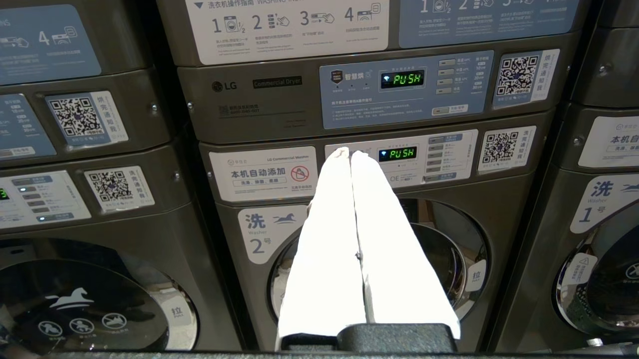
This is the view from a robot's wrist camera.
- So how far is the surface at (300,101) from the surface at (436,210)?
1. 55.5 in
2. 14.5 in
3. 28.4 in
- 2. 14.5 in
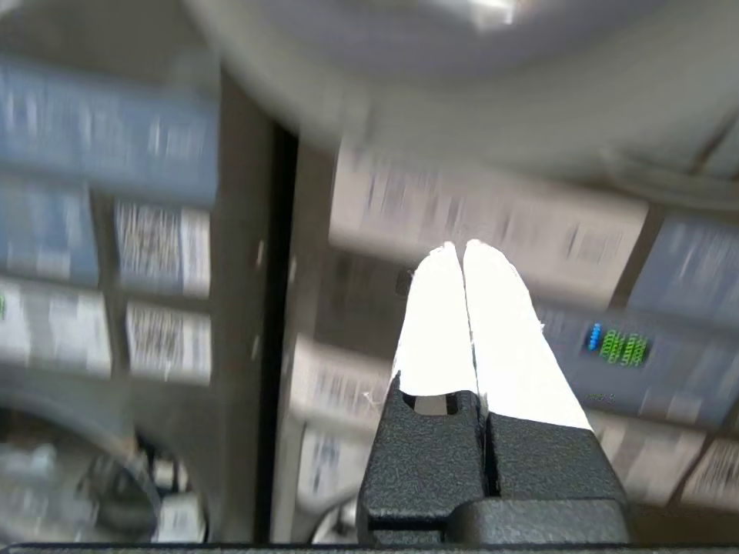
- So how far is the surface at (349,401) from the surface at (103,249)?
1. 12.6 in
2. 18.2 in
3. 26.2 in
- 1. 12.6 in
